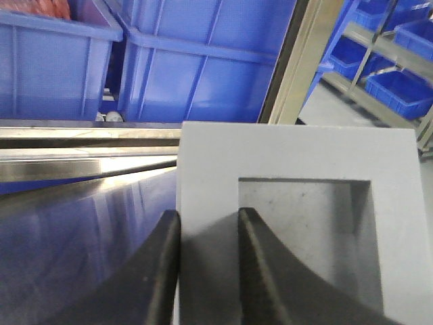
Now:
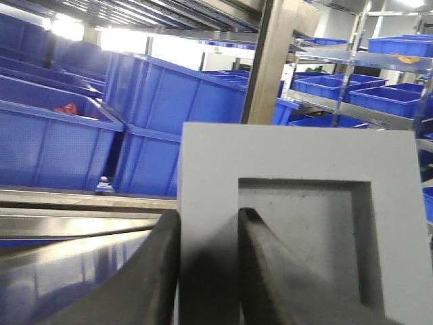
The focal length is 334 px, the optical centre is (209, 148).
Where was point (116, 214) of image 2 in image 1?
[122, 150]
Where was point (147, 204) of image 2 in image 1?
[161, 135]
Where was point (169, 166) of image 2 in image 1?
[188, 84]
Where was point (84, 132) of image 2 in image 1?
[68, 42]
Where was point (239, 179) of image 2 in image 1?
moved
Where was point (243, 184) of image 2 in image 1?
moved
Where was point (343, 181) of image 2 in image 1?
moved
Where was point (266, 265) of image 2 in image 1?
on the gripper
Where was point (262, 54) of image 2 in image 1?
out of view
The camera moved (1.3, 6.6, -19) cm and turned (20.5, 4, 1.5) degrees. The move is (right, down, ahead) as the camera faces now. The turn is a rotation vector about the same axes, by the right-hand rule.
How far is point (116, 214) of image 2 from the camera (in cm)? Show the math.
In image 1: (122, 150)
Lens distortion: small
Corrected for the turn = (122, 150) rotated by (-20.5, -4, -1.5) degrees = (91, 280)
Parallax in y = 280 - 214 = 66 px
Pixels from centre = 280 - 148 = 132 px
Depth = (focal length * move down - pixels from centre * move ahead) / parallax = (334 * 6.6 - 132 * (-19)) / 66 = (2204.4 - (-2508)) / 66 = 4712.4 / 66 = 71.4 cm
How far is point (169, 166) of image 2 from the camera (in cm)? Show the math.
In image 1: (188, 84)
Lens distortion: small
Corrected for the turn = (188, 84) rotated by (-20.5, -4, -1.5) degrees = (164, 206)
Parallax in y = 206 - 166 = 40 px
Pixels from centre = 206 - 148 = 58 px
Depth = (focal length * move down - pixels from centre * move ahead) / parallax = (334 * 6.6 - 58 * (-19)) / 40 = (2204.4 - (-1102)) / 40 = 3306.4 / 40 = 82.7 cm
